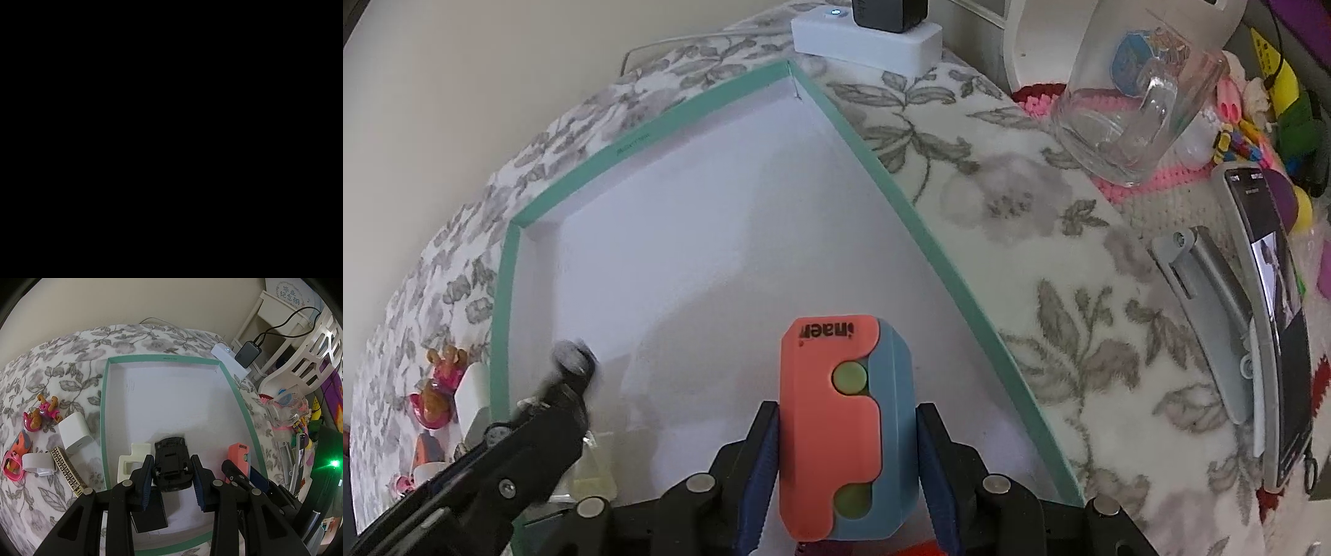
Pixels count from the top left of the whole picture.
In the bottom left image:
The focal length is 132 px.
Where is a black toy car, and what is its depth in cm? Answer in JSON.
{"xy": [171, 461], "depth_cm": 10.7}
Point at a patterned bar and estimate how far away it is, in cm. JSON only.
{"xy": [68, 468], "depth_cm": 12.2}
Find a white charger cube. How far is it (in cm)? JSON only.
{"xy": [73, 432], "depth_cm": 13.6}
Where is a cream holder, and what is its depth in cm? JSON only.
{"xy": [134, 460], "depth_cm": 14.1}
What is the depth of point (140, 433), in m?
0.18
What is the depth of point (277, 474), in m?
0.21
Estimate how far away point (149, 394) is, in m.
0.21
